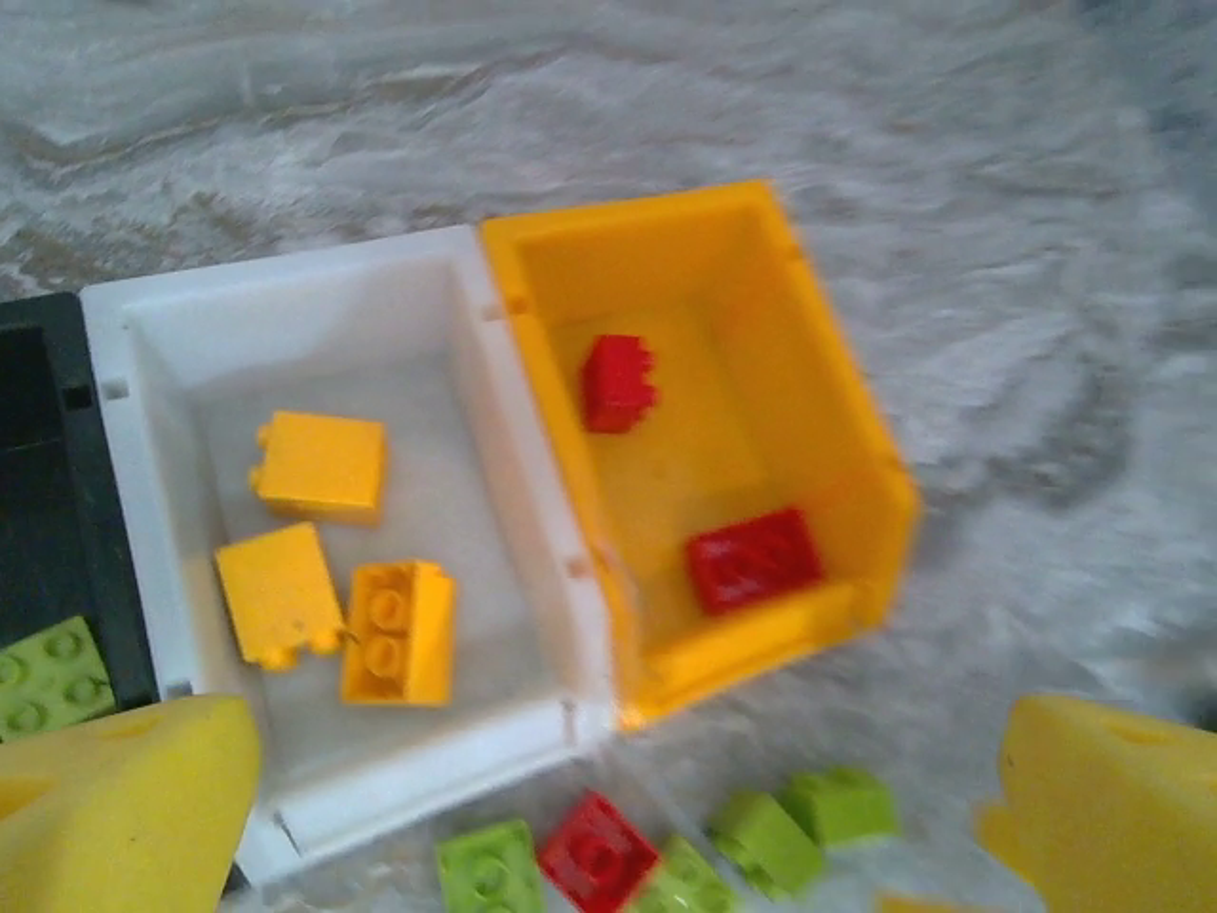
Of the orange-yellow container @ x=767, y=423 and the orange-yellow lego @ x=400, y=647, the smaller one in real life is the orange-yellow lego.
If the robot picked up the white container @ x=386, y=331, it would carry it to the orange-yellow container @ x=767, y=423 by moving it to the right in the frame.
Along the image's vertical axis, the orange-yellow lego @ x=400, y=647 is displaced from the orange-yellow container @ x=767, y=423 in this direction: down.
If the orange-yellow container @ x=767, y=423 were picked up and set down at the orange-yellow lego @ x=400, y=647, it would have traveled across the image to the left.
